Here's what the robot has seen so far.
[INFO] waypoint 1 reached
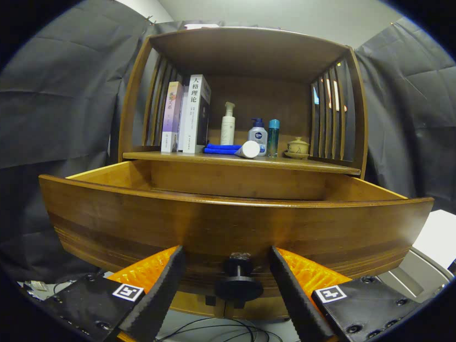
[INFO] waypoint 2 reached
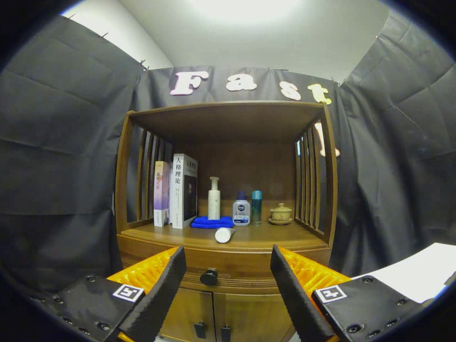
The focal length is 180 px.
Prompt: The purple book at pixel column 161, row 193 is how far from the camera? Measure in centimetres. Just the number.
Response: 53.4

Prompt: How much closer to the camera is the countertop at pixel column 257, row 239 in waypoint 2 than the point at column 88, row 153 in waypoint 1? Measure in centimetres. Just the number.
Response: 25.1

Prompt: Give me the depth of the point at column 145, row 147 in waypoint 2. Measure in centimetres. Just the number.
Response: 58.3

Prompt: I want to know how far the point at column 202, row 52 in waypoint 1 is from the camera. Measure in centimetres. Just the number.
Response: 44.2

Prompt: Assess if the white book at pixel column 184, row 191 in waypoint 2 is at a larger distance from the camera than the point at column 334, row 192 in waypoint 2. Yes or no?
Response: Yes.

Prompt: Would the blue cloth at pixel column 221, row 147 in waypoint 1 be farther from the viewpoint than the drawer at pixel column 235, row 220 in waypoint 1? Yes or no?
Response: Yes.

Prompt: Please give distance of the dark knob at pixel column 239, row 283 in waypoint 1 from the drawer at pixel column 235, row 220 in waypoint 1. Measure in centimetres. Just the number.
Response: 5.8

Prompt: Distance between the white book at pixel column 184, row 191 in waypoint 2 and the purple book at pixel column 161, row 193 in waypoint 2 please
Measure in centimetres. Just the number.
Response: 7.3

